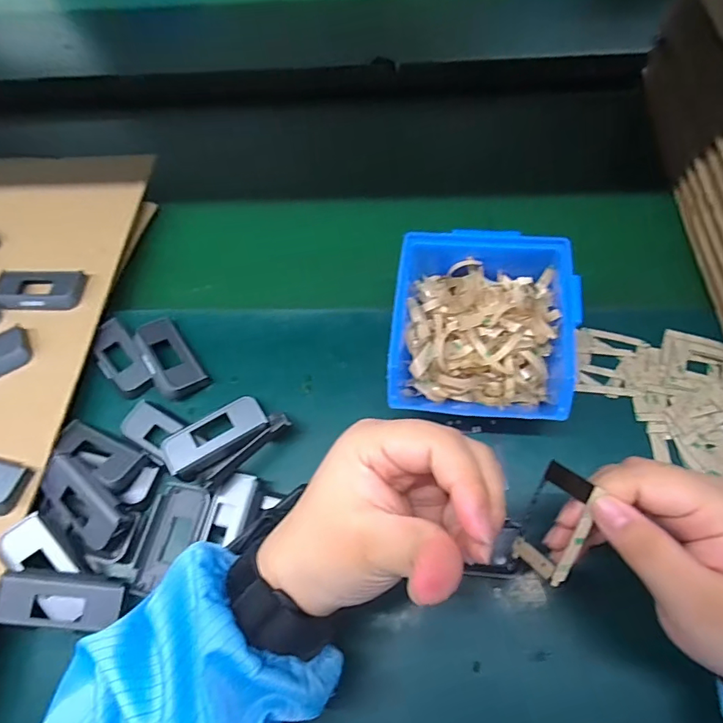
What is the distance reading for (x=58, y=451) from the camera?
1.184ft

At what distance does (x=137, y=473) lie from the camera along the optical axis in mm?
355

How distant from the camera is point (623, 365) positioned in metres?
0.347

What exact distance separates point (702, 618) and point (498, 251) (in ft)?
0.866

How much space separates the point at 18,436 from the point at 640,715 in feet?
1.517

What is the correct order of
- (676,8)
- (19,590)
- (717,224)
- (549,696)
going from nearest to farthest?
(549,696), (19,590), (717,224), (676,8)

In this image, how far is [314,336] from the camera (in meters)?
0.401

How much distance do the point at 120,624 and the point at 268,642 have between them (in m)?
0.081

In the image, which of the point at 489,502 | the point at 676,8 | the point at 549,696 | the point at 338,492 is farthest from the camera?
the point at 676,8

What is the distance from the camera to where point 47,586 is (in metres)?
0.315

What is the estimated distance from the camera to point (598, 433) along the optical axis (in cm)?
32.5

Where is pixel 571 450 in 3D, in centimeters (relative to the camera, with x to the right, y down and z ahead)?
(15.6, 6.7, 32.7)

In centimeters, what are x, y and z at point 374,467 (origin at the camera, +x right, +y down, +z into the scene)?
(0.7, 4.7, 20.2)

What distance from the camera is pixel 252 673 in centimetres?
19.5

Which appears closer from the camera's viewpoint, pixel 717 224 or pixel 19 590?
pixel 19 590

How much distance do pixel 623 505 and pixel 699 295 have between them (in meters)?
0.274

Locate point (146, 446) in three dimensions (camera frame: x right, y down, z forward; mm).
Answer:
(-159, 66, 365)

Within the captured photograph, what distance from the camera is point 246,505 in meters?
0.326

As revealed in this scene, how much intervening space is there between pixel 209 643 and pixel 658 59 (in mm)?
618

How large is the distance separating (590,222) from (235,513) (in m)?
0.453

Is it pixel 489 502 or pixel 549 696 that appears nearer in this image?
pixel 489 502

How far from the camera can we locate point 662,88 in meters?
0.462

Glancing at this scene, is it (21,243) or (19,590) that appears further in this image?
(21,243)
